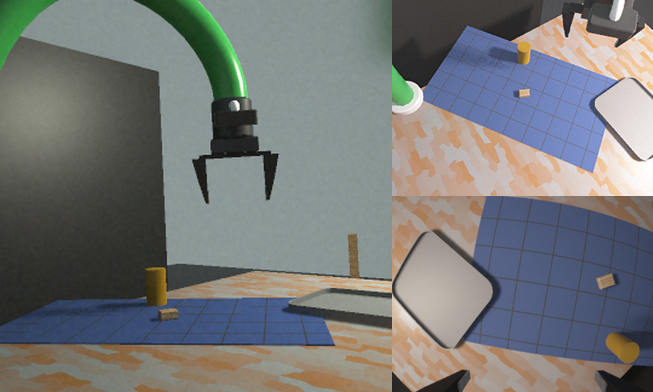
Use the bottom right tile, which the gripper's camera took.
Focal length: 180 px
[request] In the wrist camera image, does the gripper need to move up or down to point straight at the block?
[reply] up
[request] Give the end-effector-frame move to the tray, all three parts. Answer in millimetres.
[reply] left 167, up 67, forward 173
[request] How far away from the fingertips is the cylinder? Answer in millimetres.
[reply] 176
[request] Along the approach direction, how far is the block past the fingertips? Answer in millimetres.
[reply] 158
